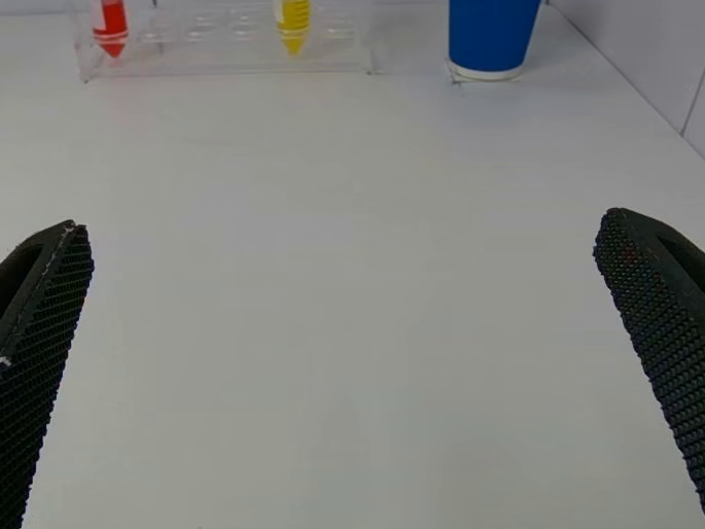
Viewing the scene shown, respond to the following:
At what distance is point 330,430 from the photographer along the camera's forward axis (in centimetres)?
26.6

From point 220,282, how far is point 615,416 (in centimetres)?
18.8

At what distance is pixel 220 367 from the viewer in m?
0.290

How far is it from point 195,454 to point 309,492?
47mm

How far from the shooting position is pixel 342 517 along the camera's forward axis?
0.237 meters

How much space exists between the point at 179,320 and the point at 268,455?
8.9 centimetres

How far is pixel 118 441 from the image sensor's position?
25.7cm

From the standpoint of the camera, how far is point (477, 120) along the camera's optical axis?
483 millimetres

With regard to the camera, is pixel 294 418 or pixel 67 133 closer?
pixel 294 418

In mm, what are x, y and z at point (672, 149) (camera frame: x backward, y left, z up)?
(-456, -207, 75)

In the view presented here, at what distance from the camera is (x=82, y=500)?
23.6 centimetres

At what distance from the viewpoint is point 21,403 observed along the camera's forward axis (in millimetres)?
90

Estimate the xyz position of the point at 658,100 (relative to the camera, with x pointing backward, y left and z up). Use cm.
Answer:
(-49.9, -21.6, 11.7)

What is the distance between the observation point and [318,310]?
12.65 inches

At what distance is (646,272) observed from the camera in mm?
112

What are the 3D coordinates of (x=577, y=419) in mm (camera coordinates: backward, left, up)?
(-276, -89, -62)

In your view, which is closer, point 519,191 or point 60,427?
point 60,427

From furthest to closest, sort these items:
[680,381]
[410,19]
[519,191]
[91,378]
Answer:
1. [410,19]
2. [519,191]
3. [91,378]
4. [680,381]

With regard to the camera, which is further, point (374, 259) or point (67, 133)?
point (67, 133)

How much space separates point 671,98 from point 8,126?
1.538ft

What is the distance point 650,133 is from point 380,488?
34.3 centimetres

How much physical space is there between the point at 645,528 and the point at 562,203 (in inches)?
8.12

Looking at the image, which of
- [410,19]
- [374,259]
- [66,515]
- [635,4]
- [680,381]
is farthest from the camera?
[410,19]
